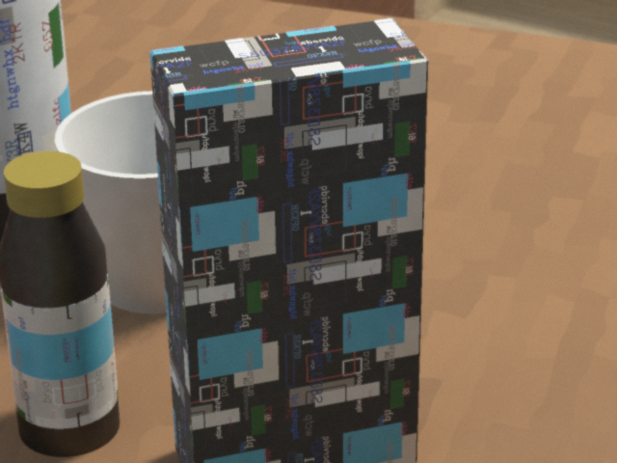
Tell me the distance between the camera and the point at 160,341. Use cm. 77.8
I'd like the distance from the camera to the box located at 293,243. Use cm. 62.9
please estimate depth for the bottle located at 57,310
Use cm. 66.9
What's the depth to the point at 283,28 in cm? 107.3
